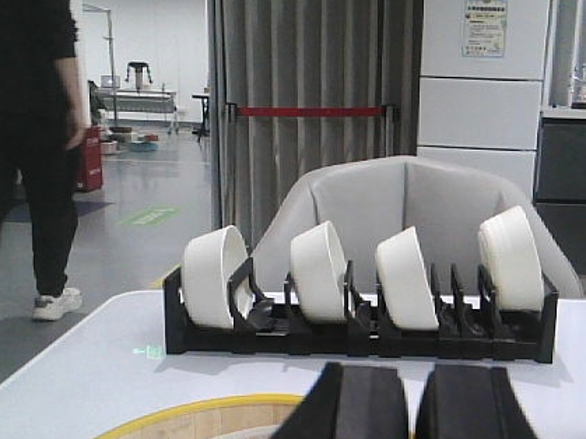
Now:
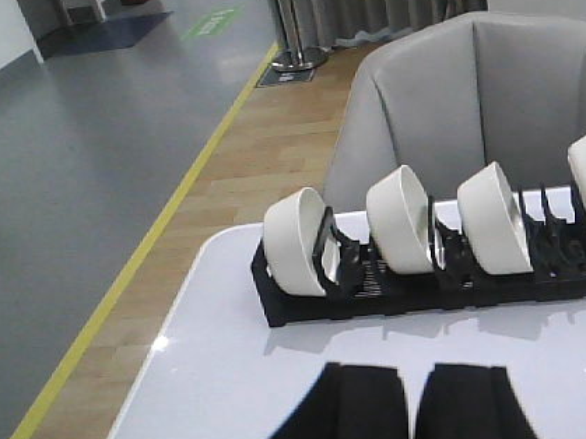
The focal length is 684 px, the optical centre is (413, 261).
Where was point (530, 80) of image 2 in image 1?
[450, 214]
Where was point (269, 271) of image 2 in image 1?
[181, 297]
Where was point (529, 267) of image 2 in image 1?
[435, 325]
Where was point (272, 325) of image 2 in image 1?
[169, 351]
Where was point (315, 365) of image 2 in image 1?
[208, 384]
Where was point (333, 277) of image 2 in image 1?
[244, 315]
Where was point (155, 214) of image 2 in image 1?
hidden
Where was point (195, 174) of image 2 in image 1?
hidden
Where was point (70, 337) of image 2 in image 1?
out of view
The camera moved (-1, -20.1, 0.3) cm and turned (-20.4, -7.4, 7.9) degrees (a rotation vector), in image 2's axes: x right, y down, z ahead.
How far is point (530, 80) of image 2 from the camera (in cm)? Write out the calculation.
Match in image 1: (450, 214)
Lens distortion: small
Without the rotation = (450, 214) rotated by (20.4, 7.4, -7.9) degrees = (523, -63)
Disparity in y = -63 - 80 = -143 px
Pixels from centre = -63 - 261 = -324 px
Depth = (focal length · move down - pixels from centre · move ahead) / disparity = (684 · (-20.1) - (-324) · 0.3) / (-143) = (-13748.4 - (-97.2)) / (-143) = -13651.2 / (-143) = 95.5 cm
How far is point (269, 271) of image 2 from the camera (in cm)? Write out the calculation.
Match in image 1: (181, 297)
Lens distortion: small
Without the rotation = (181, 297) rotated by (20.4, 7.4, -7.9) degrees = (260, 77)
Disparity in y = 77 - 271 = -194 px
Pixels from centre = 77 - 261 = -184 px
Depth = (focal length · move down - pixels from centre · move ahead) / disparity = (684 · (-20.1) - (-184) · 0.3) / (-194) = (-13748.4 - (-55.2)) / (-194) = -13693.2 / (-194) = 70.6 cm
